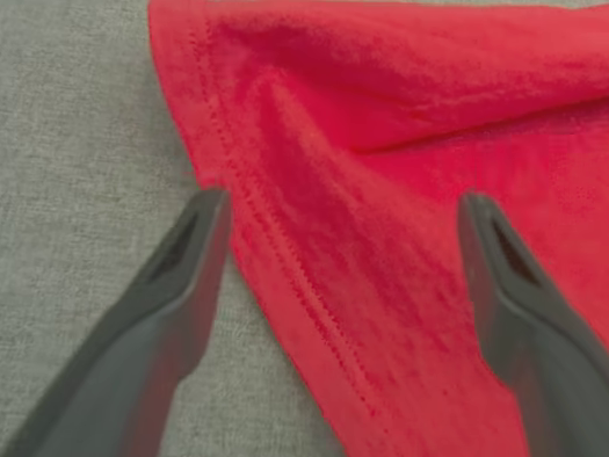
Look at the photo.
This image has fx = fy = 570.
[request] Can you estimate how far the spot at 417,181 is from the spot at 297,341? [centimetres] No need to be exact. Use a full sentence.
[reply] A straight line from the spot at 297,341 to the spot at 417,181 would be 7 cm long.
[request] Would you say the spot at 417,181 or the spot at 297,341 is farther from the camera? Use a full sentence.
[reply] Between the spot at 417,181 and the spot at 297,341, the greater distance from the camera belongs to the spot at 417,181.
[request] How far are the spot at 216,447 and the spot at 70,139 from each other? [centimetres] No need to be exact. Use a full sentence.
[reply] The spot at 70,139 lies at a distance from the spot at 216,447 of about 11 cm.
